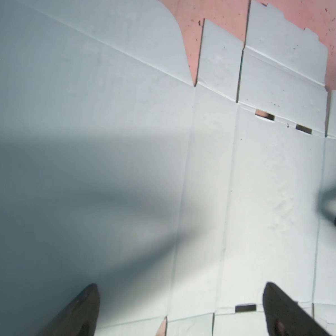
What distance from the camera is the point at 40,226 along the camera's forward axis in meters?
0.091

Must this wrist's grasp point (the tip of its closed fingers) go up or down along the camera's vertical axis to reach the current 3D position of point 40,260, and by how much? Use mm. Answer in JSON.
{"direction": "up", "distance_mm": 17}

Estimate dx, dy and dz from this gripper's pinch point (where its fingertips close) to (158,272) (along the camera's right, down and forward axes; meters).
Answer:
(-0.011, 0.003, 0.024)

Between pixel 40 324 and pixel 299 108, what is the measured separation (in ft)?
0.793

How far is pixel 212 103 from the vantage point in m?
0.138

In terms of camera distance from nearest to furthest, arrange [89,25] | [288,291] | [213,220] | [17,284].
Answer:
[17,284] → [89,25] → [213,220] → [288,291]

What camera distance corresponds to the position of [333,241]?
7.01 inches

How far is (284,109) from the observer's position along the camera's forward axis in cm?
17.0

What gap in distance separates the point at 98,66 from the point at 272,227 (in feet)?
0.547

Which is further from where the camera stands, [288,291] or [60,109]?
[288,291]

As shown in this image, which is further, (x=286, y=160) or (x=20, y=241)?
(x=286, y=160)

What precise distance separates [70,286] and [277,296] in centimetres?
9.7

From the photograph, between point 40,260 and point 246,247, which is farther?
point 246,247

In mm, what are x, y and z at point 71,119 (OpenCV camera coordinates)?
(-48, -22, 100)

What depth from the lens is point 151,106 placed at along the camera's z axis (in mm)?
118

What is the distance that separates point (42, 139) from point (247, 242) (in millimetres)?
148

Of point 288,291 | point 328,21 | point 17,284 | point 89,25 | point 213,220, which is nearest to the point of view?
point 17,284

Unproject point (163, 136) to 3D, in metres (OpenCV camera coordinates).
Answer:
(-0.002, -0.018, 0.120)

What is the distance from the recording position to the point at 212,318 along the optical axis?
0.415 ft

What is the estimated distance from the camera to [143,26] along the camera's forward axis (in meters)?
0.120

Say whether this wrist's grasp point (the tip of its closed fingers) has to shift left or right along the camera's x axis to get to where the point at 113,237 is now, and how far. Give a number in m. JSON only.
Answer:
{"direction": "left", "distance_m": 0.035}

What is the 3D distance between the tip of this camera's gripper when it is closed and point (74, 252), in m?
0.055

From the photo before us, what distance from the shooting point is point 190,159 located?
0.127 m

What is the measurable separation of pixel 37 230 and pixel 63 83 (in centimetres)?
6.7

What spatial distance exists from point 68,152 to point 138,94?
49 millimetres

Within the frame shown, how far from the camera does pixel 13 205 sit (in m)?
0.087

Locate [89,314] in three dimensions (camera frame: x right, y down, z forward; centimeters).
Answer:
(-3.4, 6.0, 8.0)
